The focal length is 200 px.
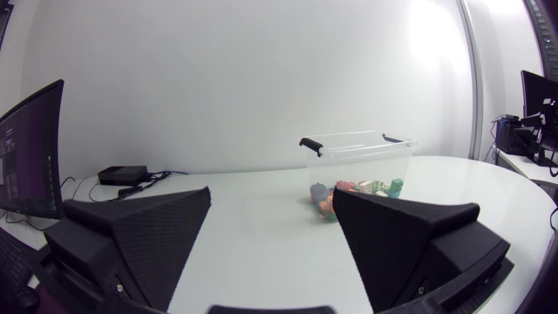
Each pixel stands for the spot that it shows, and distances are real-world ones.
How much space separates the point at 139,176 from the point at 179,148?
220 millimetres

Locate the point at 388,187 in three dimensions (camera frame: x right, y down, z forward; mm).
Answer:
(295, 112, 424)

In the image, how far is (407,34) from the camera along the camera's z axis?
727 millimetres

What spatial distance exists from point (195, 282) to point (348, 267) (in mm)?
261

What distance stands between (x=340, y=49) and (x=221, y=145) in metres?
0.651

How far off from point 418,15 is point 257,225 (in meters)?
1.280

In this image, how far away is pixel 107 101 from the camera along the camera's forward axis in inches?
28.75

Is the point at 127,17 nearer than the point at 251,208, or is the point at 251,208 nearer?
the point at 251,208

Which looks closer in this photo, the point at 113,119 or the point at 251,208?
the point at 251,208

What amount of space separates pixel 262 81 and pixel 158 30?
55.1 centimetres

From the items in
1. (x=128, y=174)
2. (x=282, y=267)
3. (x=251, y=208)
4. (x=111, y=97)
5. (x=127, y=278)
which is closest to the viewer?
(x=127, y=278)

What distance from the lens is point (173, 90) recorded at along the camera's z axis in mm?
745

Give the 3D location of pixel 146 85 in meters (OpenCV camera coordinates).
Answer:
(-0.554, -0.252, 0.733)

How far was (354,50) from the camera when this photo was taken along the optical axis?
29.25 inches

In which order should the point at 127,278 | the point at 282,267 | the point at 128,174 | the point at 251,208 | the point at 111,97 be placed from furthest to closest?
the point at 111,97 → the point at 128,174 → the point at 251,208 → the point at 282,267 → the point at 127,278

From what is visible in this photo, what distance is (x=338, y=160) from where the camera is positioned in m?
0.371

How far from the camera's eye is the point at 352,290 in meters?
0.221

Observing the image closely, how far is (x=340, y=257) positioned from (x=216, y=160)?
0.636 m

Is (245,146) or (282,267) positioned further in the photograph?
(245,146)

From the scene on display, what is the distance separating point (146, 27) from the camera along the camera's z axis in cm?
67.6

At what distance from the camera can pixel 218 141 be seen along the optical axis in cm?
79.6

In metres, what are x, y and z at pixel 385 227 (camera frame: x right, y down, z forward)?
(0.041, 0.030, 0.057)

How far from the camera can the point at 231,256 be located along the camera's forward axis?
325mm
